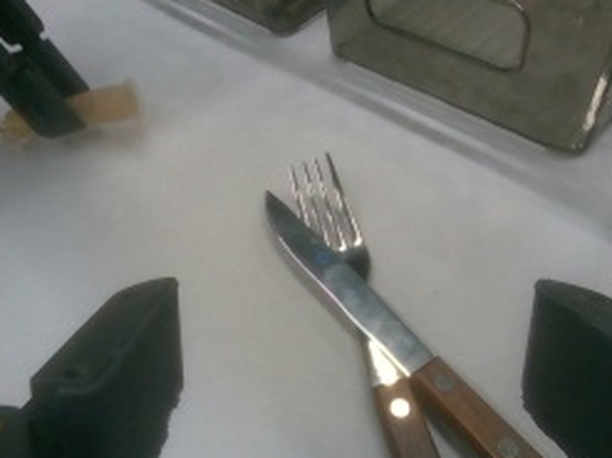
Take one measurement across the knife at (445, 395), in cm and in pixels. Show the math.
Physical span ~ 1.4 cm
Endpoints: (432, 409), (461, 380)
Span in the image = sqrt((461 - 432)**2 + (409 - 380)**2) = 41 px
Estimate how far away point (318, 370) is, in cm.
19.8
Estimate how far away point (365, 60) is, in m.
0.290
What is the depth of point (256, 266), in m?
0.229
